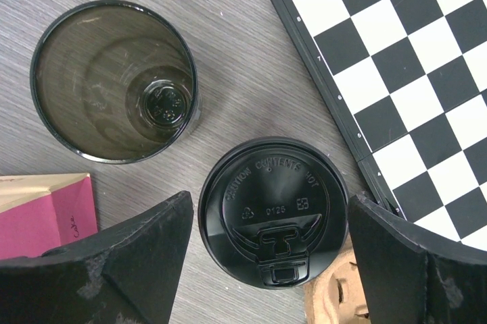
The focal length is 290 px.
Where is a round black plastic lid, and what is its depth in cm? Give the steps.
Pixel: (273, 227)
Edges: (272, 137), (272, 288)
Span in the image = 288 - 137 = 151 px
True span ≈ 7.4 cm
Depth = focal length * true span / span in the image = 290 * 7.4 / 151 = 14.2 cm
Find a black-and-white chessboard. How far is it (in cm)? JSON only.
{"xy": [437, 71], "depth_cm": 24.5}
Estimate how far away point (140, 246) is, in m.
0.092
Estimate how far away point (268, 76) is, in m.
0.256
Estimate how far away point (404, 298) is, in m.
0.085
